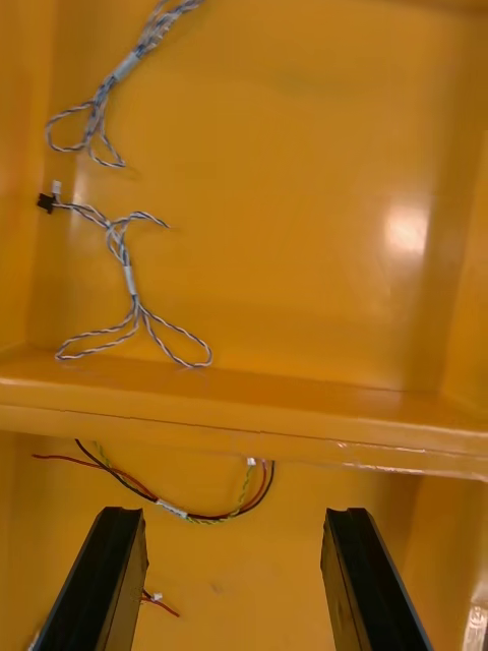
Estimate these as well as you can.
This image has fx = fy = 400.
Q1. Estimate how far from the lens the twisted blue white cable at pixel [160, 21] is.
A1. 25.6 cm

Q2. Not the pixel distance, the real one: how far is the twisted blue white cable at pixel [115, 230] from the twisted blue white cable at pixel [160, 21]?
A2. 13.6 cm

